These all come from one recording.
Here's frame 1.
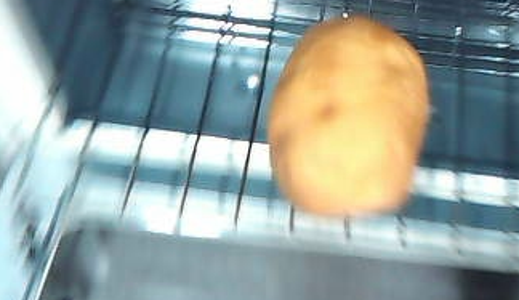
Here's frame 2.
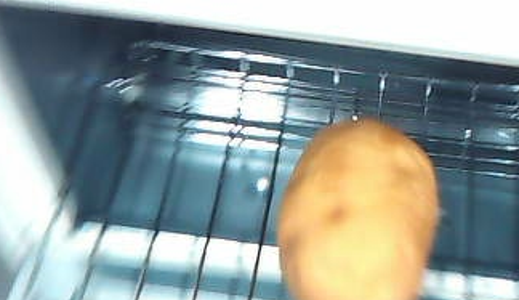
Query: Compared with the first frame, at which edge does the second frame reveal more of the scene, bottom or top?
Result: top
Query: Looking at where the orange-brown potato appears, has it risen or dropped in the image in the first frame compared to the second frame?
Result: risen
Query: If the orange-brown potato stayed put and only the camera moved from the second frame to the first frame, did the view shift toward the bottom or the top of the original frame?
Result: the bottom
